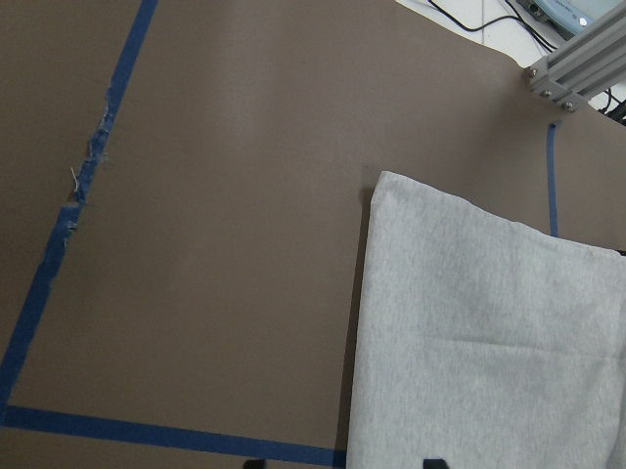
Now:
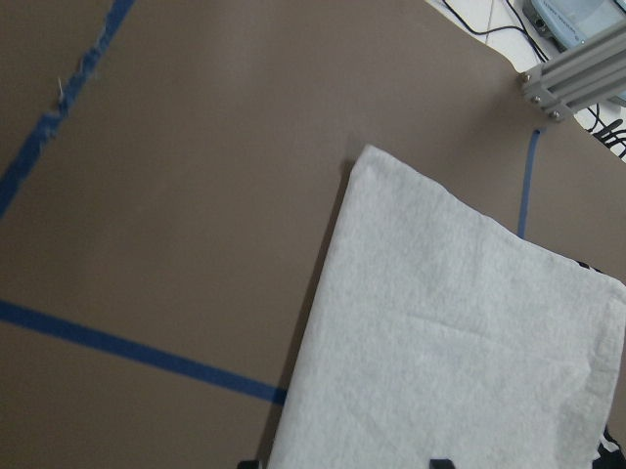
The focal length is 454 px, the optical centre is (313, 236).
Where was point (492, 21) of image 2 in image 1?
[485, 15]
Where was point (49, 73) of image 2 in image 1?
[61, 164]
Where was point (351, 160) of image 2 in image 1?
[369, 190]
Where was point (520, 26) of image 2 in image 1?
[515, 14]
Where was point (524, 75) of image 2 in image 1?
[530, 70]
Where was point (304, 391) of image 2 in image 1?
[363, 441]
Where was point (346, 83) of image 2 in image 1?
[352, 114]
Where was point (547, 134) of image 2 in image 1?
[563, 126]
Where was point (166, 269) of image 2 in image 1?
[205, 339]
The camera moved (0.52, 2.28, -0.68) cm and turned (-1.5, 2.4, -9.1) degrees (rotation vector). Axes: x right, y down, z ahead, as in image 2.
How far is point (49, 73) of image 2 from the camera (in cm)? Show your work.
Same point in image 1: (61, 164)
Lens distortion: small
Corrected for the turn = (61, 164) rotated by (1.5, -2.4, 9.1) degrees = (50, 108)
Shift in y = 108 - 73 = 35 px
Pixels from centre = 108 - 236 = -128 px
Depth = (focal length · move down - pixels from centre · move ahead) / shift = (454 · 2.28 - (-128) · (-0.68)) / 35 = (1035.12 - 87.04) / 35 = 948.08 / 35 = 27.1 cm
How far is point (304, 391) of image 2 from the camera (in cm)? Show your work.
Same point in image 1: (363, 441)
Lens distortion: small
Corrected for the turn = (363, 441) rotated by (1.5, -2.4, 9.1) degrees = (312, 430)
Shift in y = 430 - 391 = 39 px
Pixels from centre = 430 - 236 = 194 px
Depth = (focal length · move down - pixels from centre · move ahead) / shift = (454 · 2.28 - 194 · (-0.68)) / 39 = (1035.12 - (-131.92)) / 39 = 1167.04 / 39 = 29.9 cm
